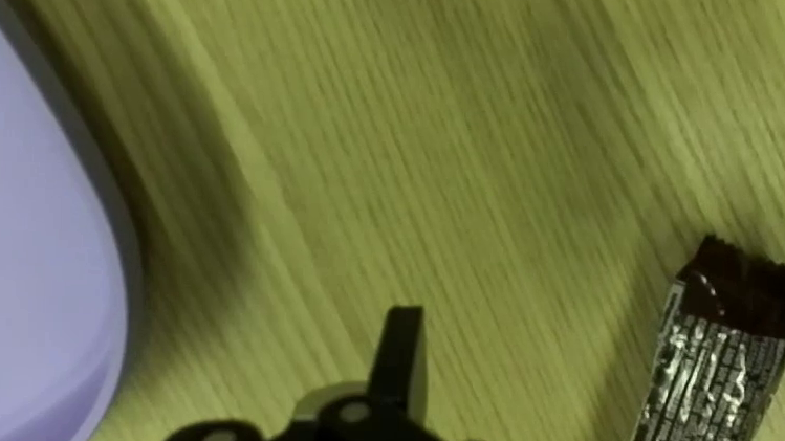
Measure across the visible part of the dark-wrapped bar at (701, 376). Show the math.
True size ≈ 2.9 cm
Endpoints: (653, 363), (771, 396)
Size in the image = √((771 - 653)² + (396 - 363)²) = 123 px
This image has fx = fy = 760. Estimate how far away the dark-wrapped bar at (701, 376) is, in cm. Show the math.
Depth = focal length · true size / size in the image = 760 · 2.9 / 123 = 17.9 cm
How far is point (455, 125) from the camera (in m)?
0.199
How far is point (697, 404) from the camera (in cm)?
18.5
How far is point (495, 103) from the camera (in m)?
0.197
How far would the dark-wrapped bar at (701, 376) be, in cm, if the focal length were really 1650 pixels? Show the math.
Depth = focal length · true size / size in the image = 1650 · 2.9 / 123 = 38.9 cm
